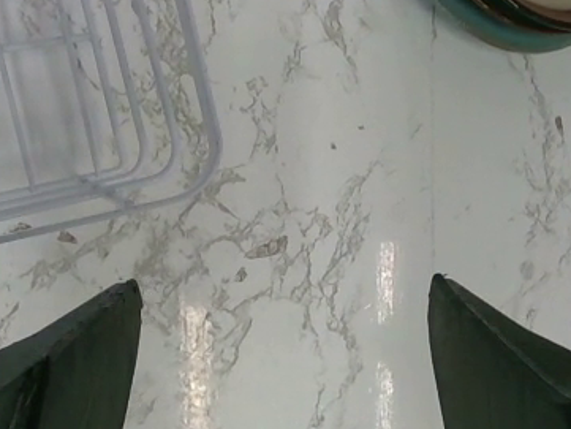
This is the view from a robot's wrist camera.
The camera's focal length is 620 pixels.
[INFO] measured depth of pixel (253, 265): 34.0 cm
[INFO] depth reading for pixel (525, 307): 42.2 cm
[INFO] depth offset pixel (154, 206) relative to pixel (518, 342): 21.6 cm
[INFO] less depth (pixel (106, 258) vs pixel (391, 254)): pixel (106, 258)
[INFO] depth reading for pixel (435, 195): 39.1 cm
